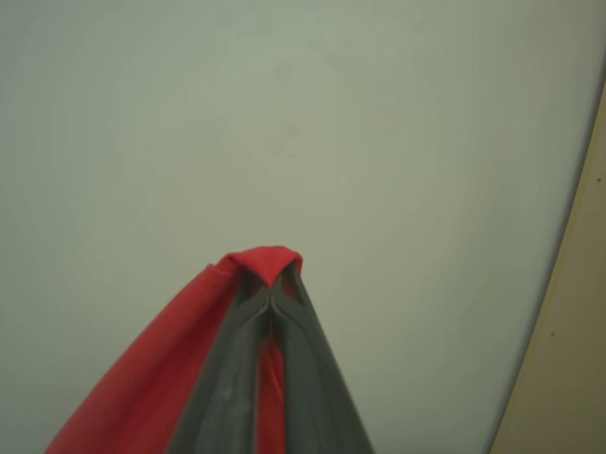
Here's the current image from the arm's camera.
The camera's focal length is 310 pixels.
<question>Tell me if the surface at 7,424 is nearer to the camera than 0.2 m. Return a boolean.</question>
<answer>false</answer>
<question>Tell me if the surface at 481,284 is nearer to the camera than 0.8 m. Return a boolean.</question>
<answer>true</answer>
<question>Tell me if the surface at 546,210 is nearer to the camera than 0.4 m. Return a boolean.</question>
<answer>false</answer>
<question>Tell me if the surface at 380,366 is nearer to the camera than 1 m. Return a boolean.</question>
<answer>true</answer>
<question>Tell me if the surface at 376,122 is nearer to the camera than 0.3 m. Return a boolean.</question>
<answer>false</answer>
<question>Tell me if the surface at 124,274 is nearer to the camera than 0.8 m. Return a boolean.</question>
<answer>true</answer>
